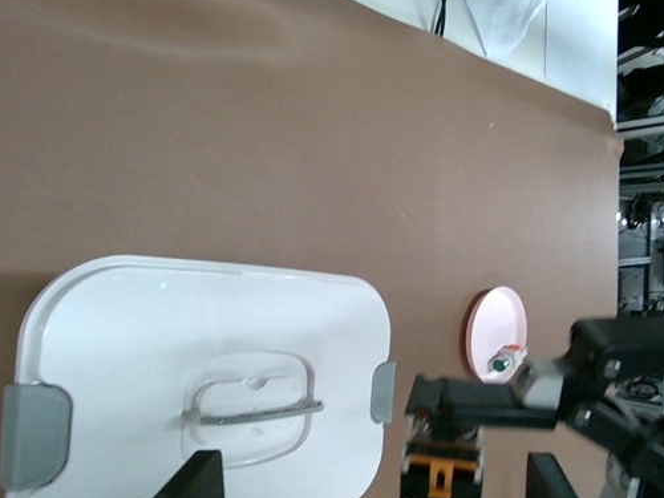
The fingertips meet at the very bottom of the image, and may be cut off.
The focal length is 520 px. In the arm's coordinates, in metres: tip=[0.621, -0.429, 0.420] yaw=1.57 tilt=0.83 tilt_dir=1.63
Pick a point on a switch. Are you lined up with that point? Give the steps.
Switch: at (442, 473)
Spot straight below the gripper: (101, 372)
Offset right in the picture ≈ 0.100 m
Offset up in the picture ≈ -0.044 m
Picture right, in the arm's axes = (cos(yaw), sin(yaw)) = (cos(1.57), sin(1.57)) = (0.001, 1.000)
Picture up, in the arm's axes = (-sin(yaw), cos(yaw)) = (-1.000, 0.001)
Move = offset right × picture right + offset up × picture up = 0.100 × (0.001, 1.000) + (-0.044) × (-1.000, 0.001) = (0.044, 0.100) m
Goal = tip + move = (0.621, -0.429) + (0.044, 0.100) = (0.665, -0.329) m
Distance to move = √(0.044² + 0.100²) = 0.109 m
Lined up (within 0.02 m)? 0.109 ≥ 0.02, so no
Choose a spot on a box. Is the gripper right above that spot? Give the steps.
Box: at (136, 345)
Spot straight below the gripper: (101, 372)
Offset right in the picture ≈ 0.023 m
Offset up in the picture ≈ 0.015 m
Picture right, in the arm's axes = (cos(yaw), sin(yaw)) = (cos(1.57), sin(1.57)) = (0.001, 1.000)
Picture up, in the arm's axes = (-sin(yaw), cos(yaw)) = (-1.000, 0.001)
Move = offset right × picture right + offset up × picture up = 0.023 × (0.001, 1.000) + 0.015 × (-1.000, 0.001) = (-0.015, 0.023) m
Goal = tip + move = (0.621, -0.429) + (-0.015, 0.023) = (0.606, -0.406) m
Distance to move = √((-0.015)² + 0.023²) = 0.027 m
Lined up (within 0.02 m)? 0.027 ≥ 0.02, so no
